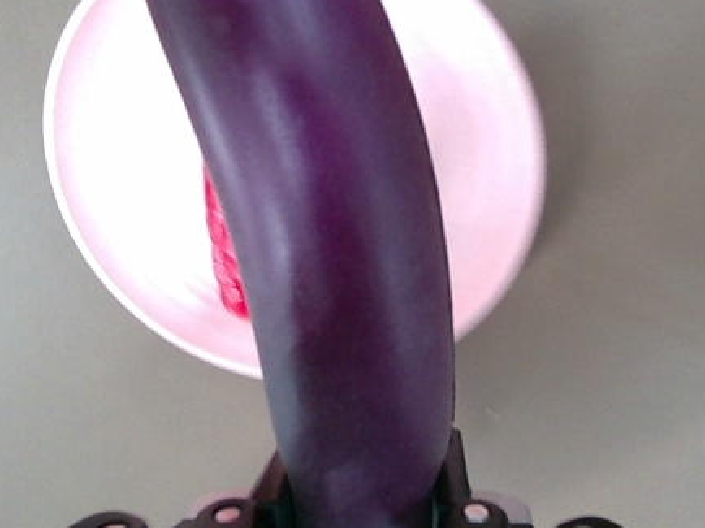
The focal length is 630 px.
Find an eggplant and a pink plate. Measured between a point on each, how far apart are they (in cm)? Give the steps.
Eggplant: pixel (276, 36), depth ≈ 8.4 cm
Pink plate: pixel (124, 161), depth ≈ 26.7 cm
Difference across the image ≈ 10.4 cm
Depth difference = 26.7 - 8.4 = 18.3 cm
Distance = √(difference across the image² + depth difference²) = √(10.4² + 18.3²) = 21.0 cm
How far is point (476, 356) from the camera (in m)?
0.313
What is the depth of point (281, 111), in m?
0.086
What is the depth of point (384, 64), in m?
0.094
